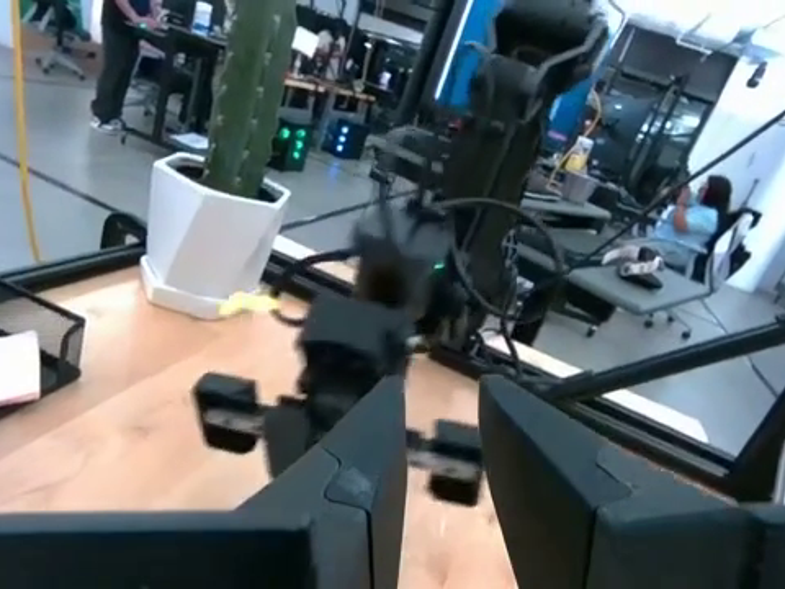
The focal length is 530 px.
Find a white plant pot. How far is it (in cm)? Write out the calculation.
Pixel: (213, 228)
Edge pixels: (147, 220), (267, 260)
Size in pixels = √((267 − 147)² + (260 − 220)²) = 126 px
Physical size ≈ 12.6 cm
Depth = focal length × physical size ÷ size in pixels = 530 × 12.6 ÷ 126 = 53.0 cm
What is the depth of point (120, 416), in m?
0.394
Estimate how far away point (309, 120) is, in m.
5.301
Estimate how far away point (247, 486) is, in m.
0.373
